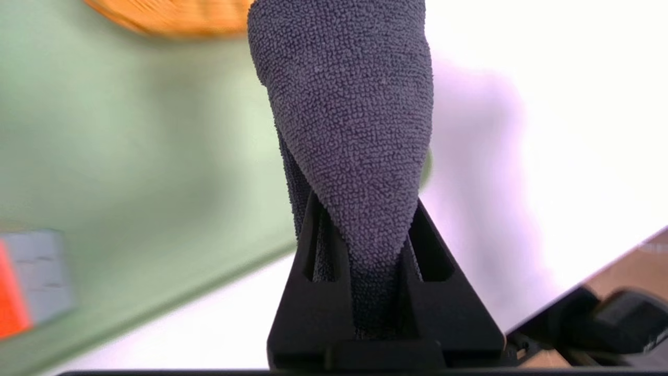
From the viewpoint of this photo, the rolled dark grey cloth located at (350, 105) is 9 centimeters away.
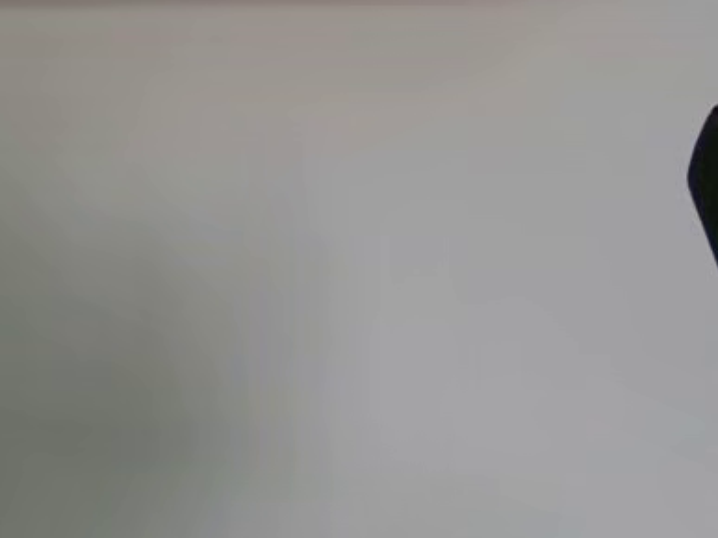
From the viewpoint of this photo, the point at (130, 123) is 36 centimeters away.
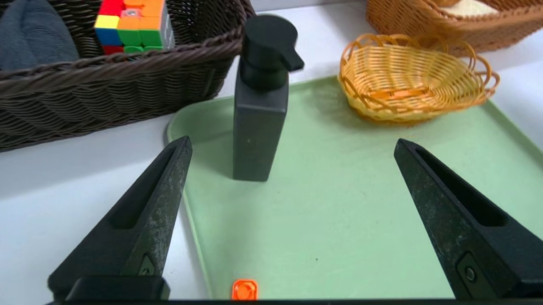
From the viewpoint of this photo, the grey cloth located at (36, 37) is 24 centimeters away.
